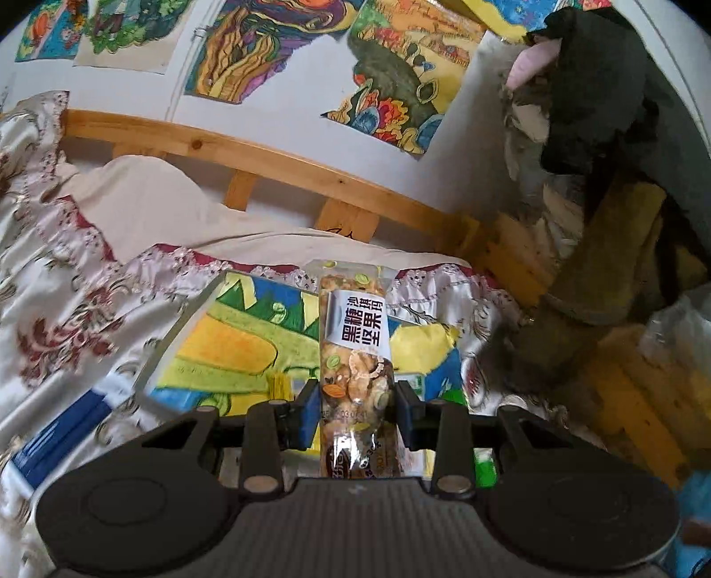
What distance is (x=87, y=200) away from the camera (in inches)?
14.53

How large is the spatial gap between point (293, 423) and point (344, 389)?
43 millimetres

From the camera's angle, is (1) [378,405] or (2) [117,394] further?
(2) [117,394]

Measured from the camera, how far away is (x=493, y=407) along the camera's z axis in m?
0.42

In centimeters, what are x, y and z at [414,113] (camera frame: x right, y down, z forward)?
(11.9, -41.2, 60.2)

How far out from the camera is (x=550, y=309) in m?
0.37

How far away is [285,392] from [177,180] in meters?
0.41

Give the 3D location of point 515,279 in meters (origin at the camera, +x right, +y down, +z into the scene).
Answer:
(0.314, -0.058, 0.607)

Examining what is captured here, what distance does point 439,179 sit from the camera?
0.70m

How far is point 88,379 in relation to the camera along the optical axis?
248mm

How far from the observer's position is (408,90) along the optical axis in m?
0.57

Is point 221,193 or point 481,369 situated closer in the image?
point 481,369

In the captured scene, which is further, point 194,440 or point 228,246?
point 228,246

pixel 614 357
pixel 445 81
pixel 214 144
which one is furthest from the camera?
pixel 445 81

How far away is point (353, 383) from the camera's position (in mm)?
145

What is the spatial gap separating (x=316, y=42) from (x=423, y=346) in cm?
59.8

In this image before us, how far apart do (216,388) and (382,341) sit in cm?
25.6

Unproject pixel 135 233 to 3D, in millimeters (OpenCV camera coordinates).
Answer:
(-358, -121, 430)

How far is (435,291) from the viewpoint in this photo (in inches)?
22.28

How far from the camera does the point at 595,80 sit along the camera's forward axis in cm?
27.2

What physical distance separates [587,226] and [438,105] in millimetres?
417

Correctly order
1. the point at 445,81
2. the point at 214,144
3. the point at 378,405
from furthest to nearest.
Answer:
the point at 445,81, the point at 214,144, the point at 378,405

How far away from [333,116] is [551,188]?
435 millimetres
